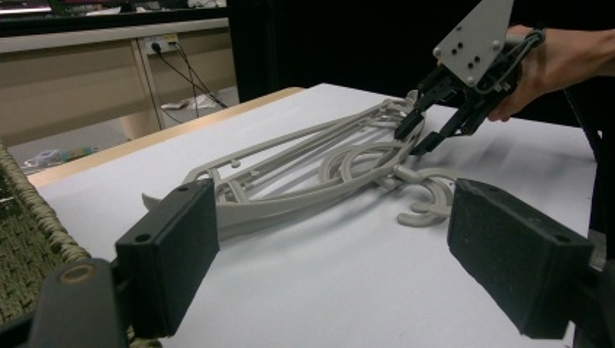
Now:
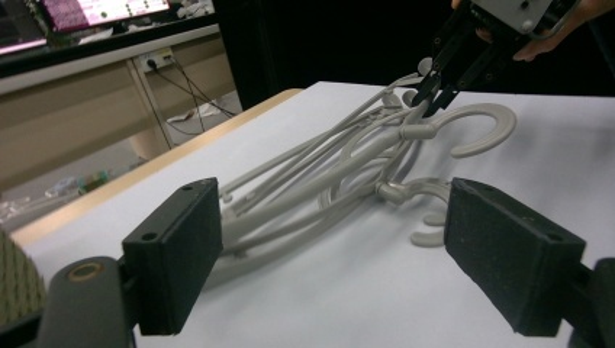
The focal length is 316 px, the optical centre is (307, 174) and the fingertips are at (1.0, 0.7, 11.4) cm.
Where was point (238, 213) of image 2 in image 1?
[242, 183]
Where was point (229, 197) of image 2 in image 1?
[237, 163]
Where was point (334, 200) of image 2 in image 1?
[331, 180]
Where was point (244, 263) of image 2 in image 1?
[244, 224]
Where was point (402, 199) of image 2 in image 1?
[394, 187]
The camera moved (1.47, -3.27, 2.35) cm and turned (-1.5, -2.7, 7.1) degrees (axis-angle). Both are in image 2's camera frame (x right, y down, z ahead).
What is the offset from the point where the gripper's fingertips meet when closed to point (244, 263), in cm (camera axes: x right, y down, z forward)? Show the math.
In image 1: (244, 224)
Lens distortion: small
Corrected for the turn = (244, 224) rotated by (1.5, 2.7, -7.1) degrees = (266, 222)
Shift in y = 222 - 263 = -41 px
Pixels from centre = 222 - 174 = 48 px
Depth = (focal length · move down - pixels from centre · move ahead) / shift = (316 · (-3.27) - 48 · 2.35) / (-41) = (-1033.32 - 112.8) / (-41) = -1146.12 / (-41) = 28.0 cm
Right of the camera = (x - centre x) · depth / focal length = (244 - 307) · 28.0 / 316 = -5.6 cm
Down from the camera = (y - centre y) · depth / focal length = (263 - 174) · 28.0 / 316 = 7.9 cm
From the fingertips = (right, down, depth) - fingertips = (-5.6, 7.9, 28.0) - (1.0, 0.7, 11.4) = (-6.6, 7.2, 16.6) cm
Between the fingers? no
